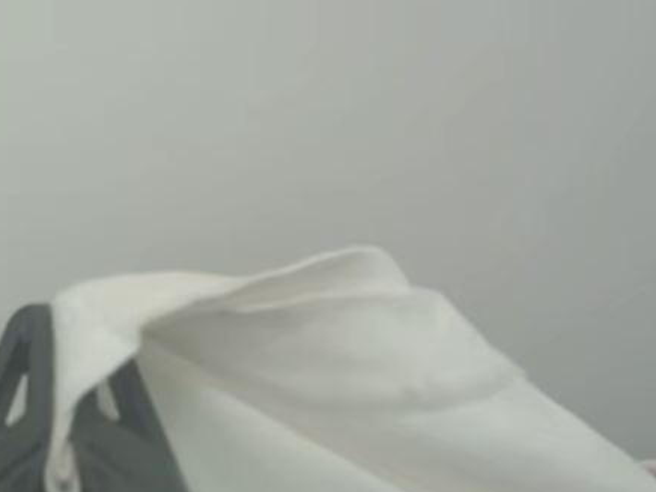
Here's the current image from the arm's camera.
Input: The surface at (477,30) is how far from the camera in centimetres?
Output: 45cm
Input: Not the pixel distance, the real one: how far is the surface at (158,250) from the surface at (333,169) in centimetres?
Output: 12cm
Input: How far from the camera would you say the surface at (8,15) is in centimetres?
Output: 37cm
Input: Distance, the surface at (477,30) to the surface at (348,134) in centimetres?
Output: 9cm
Input: How far apart are the surface at (495,48) and the surface at (8,15) in real space, point to point in centimetres?
Output: 27cm
Input: The surface at (348,134) closer than 70cm to the lens?
Output: yes
Input: distance camera the surface at (495,48)
(in centimetres)
Output: 46cm
